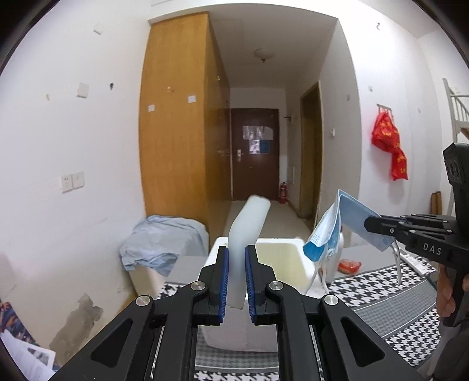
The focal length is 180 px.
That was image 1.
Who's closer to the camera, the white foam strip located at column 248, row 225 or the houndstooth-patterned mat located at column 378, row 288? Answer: the white foam strip
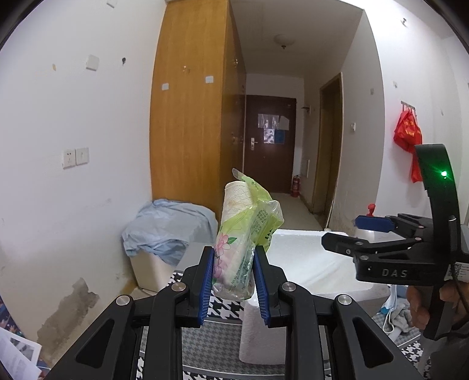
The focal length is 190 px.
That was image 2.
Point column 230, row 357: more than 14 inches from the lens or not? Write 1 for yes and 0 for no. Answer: 0
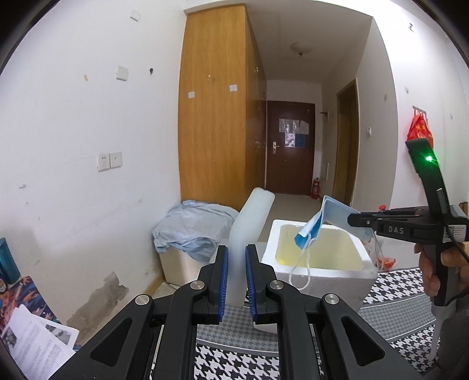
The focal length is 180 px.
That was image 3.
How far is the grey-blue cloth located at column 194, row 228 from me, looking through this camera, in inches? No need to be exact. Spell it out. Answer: forty-eight inches
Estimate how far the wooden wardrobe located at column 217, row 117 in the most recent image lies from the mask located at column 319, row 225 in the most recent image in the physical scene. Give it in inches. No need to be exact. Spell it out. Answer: fifty-three inches
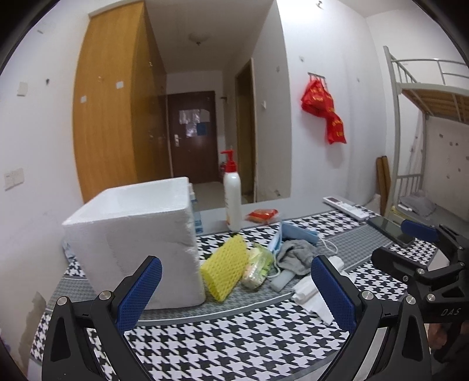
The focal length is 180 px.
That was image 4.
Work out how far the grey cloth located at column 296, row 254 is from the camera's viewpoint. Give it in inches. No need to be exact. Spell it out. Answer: twelve inches
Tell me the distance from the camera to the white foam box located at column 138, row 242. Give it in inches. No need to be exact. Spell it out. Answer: seven inches
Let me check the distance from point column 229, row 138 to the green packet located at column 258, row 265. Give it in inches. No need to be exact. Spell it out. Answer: one hundred thirty-five inches
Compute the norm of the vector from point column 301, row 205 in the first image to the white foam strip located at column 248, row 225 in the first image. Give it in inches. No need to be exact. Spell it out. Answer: one hundred seventeen inches
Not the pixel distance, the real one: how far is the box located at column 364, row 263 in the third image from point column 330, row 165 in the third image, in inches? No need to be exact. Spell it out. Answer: one hundred twenty-two inches
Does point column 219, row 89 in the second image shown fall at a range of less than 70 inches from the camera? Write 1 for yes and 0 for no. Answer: 1
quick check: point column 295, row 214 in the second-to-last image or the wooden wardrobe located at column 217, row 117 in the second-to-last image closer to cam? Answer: the wooden wardrobe located at column 217, row 117 in the second-to-last image
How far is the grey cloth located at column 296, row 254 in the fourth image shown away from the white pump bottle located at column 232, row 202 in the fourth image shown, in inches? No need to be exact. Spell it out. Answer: eight inches
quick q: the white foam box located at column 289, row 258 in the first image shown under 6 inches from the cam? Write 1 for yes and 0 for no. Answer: 0
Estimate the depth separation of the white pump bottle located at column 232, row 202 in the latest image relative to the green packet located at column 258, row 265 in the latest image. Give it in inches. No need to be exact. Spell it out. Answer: six inches
